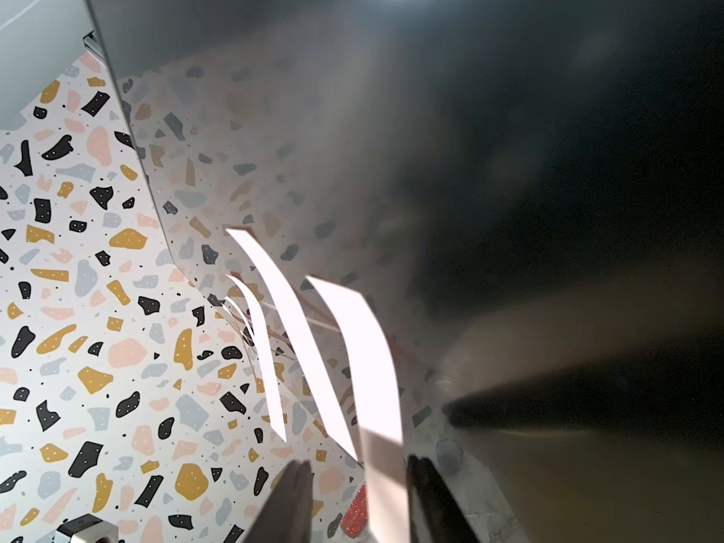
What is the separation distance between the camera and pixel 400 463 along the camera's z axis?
0.314ft

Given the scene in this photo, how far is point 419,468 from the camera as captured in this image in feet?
0.29

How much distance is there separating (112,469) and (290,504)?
0.80m

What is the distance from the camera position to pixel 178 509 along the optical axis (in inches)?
27.93

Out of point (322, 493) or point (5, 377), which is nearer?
point (5, 377)

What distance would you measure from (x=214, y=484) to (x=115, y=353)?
0.31 meters

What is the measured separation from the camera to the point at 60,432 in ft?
2.13

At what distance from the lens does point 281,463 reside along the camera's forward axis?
803 mm

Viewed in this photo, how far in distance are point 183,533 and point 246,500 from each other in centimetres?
12.1

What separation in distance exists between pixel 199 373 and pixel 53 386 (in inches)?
9.40

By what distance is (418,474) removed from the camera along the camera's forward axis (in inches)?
3.40

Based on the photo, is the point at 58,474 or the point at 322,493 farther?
the point at 322,493

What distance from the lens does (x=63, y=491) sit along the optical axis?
638 mm

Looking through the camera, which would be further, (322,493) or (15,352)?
(322,493)

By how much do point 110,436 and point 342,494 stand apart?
19.35 inches

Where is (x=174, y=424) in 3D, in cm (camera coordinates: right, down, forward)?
(-37.0, 28.1, 72.7)

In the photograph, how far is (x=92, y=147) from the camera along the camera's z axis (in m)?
0.73

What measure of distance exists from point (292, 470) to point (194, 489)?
2.608ft

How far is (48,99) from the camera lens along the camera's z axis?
2.308ft

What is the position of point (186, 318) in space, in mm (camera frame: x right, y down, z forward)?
(-365, 90, 761)

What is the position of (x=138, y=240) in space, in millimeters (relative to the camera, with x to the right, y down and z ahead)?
(-454, -59, 742)
